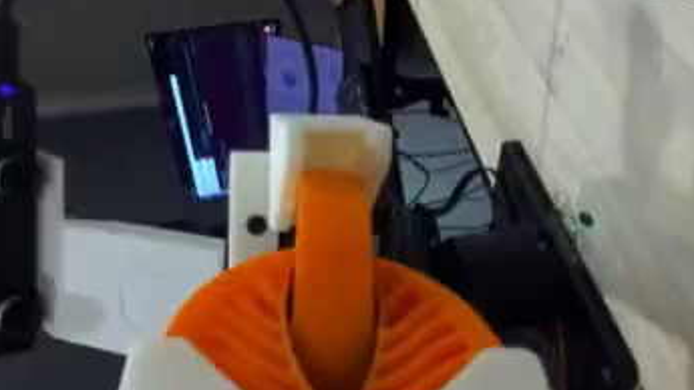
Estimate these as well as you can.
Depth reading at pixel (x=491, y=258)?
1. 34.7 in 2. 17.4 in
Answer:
2.
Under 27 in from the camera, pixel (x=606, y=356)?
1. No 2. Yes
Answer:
2.
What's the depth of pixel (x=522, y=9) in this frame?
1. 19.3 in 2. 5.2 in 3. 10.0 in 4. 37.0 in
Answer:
1.
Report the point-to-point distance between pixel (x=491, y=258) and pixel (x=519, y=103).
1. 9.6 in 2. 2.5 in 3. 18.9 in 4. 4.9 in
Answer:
4.
